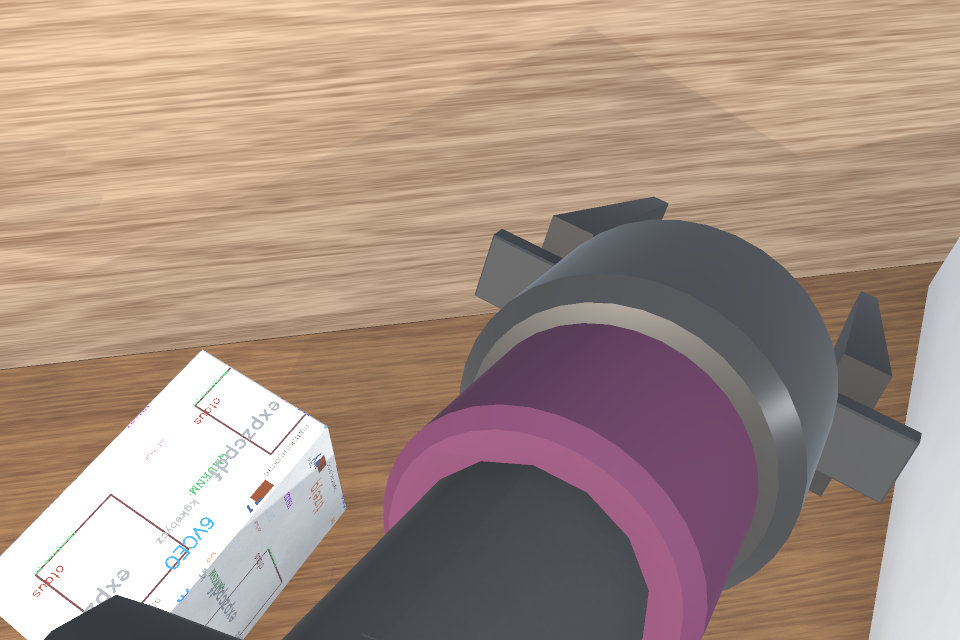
Which lies at a shorter distance from the camera: pixel [749, 37] or pixel [564, 457]? Answer: Pixel [564, 457]
Need depth of pixel [661, 275] from the camera. Answer: About 8 in
Find the distance between pixel [564, 457] and pixel [71, 499]. Answer: About 11 in
